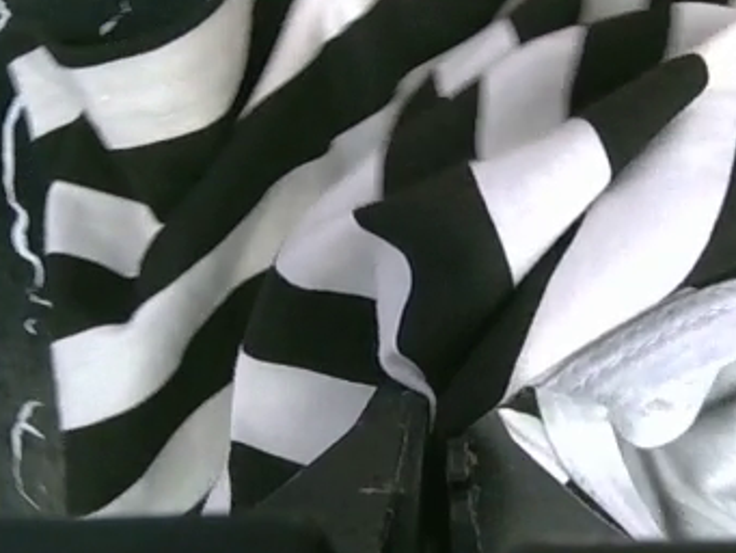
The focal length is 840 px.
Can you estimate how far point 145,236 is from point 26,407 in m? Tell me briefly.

The distance separating point 26,407 and point 145,236 is roughly 0.064 m.

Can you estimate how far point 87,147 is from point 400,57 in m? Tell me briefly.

The distance separating point 400,57 and point 87,147 is roughly 0.074 m.

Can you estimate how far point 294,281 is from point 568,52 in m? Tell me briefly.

The distance separating point 568,52 and point 294,281 is roughly 0.079 m.

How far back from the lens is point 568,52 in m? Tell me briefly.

The z-distance from the camera to point 568,52 is 0.181 m.

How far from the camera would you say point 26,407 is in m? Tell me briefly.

The camera sees point 26,407 at a depth of 0.224 m.

